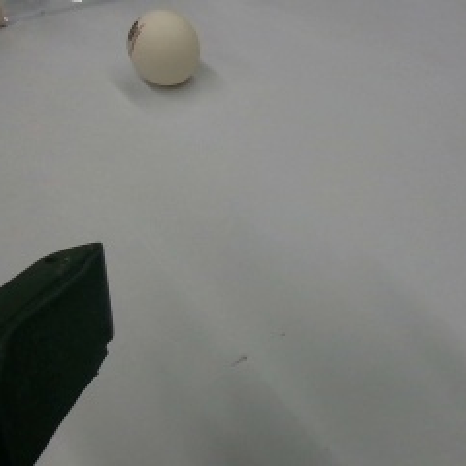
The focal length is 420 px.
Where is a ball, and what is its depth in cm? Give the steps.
Pixel: (164, 47)
Endpoints: (129, 48), (199, 48)
Span in the image = 199 - 129 = 70 px
Actual span ≈ 3.7 cm
Distance = focal length * actual span / span in the image = 420 * 3.7 / 70 = 22.2 cm
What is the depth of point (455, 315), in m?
0.175
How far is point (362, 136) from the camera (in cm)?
23.9
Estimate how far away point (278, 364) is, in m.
0.155
